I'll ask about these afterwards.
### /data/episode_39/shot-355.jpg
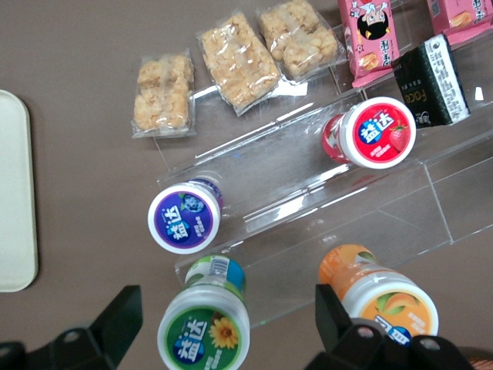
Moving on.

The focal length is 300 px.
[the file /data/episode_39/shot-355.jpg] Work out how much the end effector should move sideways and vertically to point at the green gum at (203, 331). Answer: left: 17 mm; down: 34 mm
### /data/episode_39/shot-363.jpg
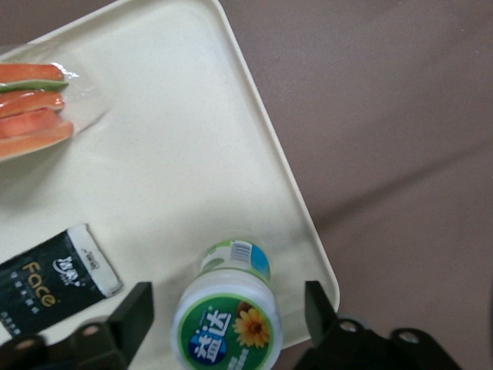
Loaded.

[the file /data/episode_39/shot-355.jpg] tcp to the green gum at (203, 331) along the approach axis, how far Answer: 14 mm
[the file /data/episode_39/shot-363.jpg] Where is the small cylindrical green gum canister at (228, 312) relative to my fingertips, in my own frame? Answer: left: 0 mm; down: 5 mm; back: 15 mm
